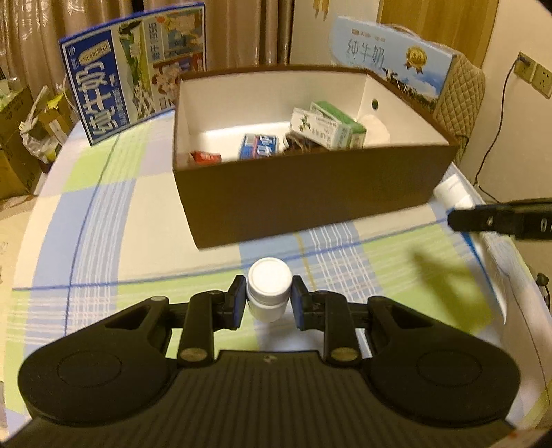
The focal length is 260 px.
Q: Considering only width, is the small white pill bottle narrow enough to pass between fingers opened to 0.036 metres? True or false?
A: true
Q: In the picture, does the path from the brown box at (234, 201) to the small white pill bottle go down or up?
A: down
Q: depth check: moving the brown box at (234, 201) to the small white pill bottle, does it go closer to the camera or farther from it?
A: closer
